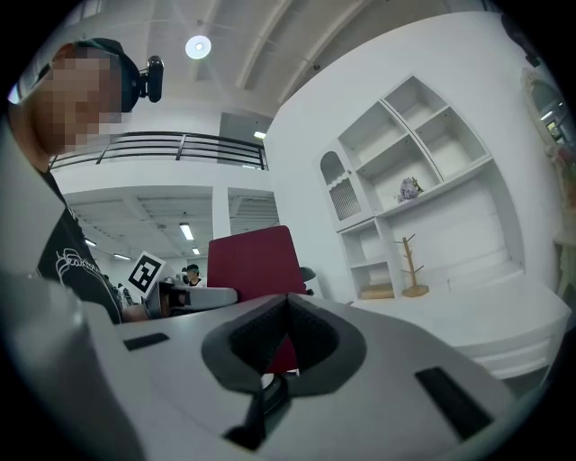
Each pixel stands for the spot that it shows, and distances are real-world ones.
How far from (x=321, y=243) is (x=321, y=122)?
130.3cm

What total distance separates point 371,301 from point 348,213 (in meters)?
0.572

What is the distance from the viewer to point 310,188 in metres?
1.464

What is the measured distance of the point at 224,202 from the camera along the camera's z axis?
5.570 ft

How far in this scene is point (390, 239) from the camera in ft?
2.393

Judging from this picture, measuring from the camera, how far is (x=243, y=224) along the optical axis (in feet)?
11.617

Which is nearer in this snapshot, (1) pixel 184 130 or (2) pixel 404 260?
(2) pixel 404 260

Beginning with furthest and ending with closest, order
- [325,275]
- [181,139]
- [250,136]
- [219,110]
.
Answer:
[250,136], [219,110], [181,139], [325,275]

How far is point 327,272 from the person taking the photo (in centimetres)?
131.5

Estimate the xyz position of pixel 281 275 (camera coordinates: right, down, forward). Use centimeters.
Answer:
(-1.1, 7.0, 20.2)

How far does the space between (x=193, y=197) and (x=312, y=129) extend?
2.126 m

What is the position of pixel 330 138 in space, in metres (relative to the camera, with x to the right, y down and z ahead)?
(0.415, -0.898, 1.167)

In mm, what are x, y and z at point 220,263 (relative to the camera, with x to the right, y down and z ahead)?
(-118, 59, 217)

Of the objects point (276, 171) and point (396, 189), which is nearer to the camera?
point (396, 189)

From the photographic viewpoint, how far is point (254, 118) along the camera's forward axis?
9.564ft

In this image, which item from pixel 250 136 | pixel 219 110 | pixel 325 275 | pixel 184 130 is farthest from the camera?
pixel 250 136

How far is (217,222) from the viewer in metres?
1.569

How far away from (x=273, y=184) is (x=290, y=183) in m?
0.497

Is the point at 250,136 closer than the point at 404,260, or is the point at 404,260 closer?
the point at 404,260

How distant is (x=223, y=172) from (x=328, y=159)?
1.582 metres

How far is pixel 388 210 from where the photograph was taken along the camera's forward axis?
0.632m

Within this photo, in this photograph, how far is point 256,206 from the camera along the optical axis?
2.871 m

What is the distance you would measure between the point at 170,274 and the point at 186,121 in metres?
3.835
